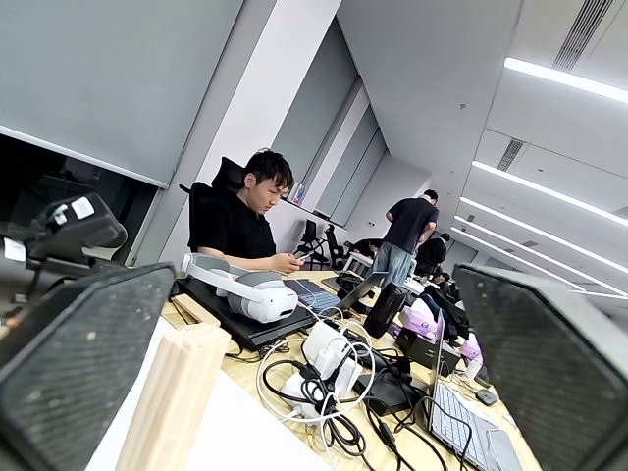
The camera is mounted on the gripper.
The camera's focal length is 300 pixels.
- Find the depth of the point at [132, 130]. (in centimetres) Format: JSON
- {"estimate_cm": 141.8}
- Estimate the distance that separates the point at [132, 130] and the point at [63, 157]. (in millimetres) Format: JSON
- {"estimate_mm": 323}
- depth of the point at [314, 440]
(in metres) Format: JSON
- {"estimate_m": 0.468}
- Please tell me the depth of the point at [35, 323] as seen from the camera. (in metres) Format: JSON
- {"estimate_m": 0.053}
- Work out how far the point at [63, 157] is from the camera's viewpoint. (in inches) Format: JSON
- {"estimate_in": 53.2}
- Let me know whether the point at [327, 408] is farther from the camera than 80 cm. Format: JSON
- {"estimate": false}
